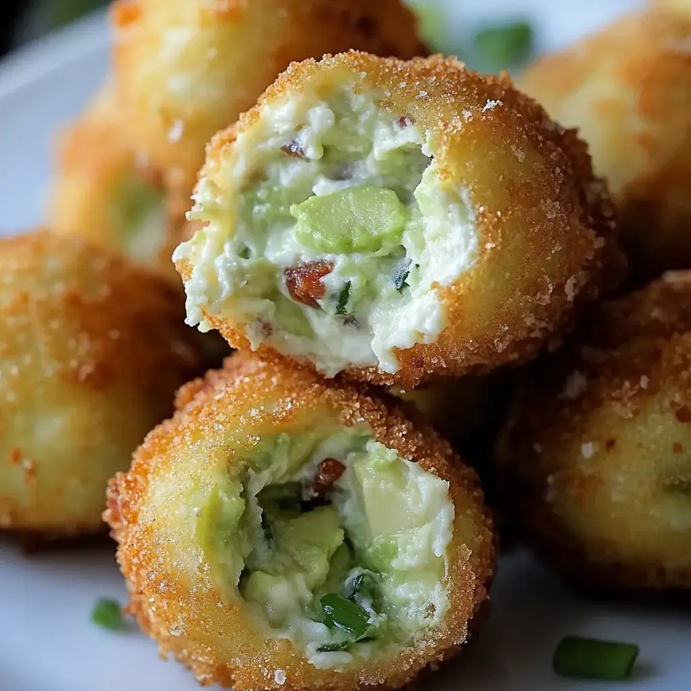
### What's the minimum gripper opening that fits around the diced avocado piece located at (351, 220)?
I'd estimate 0.7 centimetres.

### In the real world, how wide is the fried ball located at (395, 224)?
Probably around 3.5 centimetres.

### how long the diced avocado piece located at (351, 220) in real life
About 1.2 centimetres, I think.

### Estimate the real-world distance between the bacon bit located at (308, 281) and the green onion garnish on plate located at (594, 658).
Close to 5.4 centimetres.

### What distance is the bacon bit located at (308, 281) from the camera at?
15.9 centimetres from the camera.

